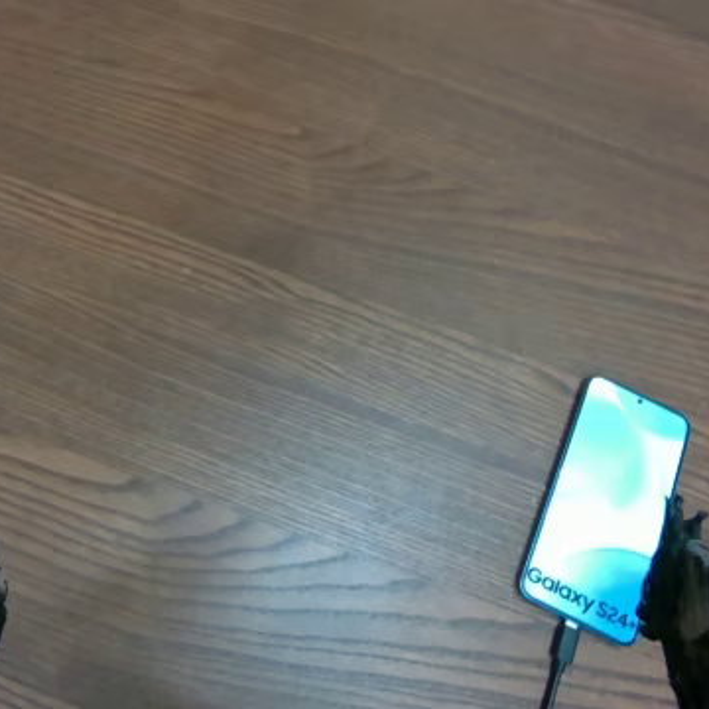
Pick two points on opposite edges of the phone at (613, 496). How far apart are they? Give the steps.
Real span ~ 15.1 cm
Opposite edges: (574, 618), (646, 399)
Span in pixels = sqrt((646 - 574)**2 + (618 - 399)**2) = 231 px
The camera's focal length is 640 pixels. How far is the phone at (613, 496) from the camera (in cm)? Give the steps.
Depth = focal length * real span / span in pixels = 640 * 15.1 / 231 = 41.8 cm
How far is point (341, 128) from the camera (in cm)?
48.8
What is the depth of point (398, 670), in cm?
35.8
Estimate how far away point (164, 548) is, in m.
0.365
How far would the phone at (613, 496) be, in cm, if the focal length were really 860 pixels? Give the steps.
Depth = focal length * real span / span in pixels = 860 * 15.1 / 231 = 56.2 cm
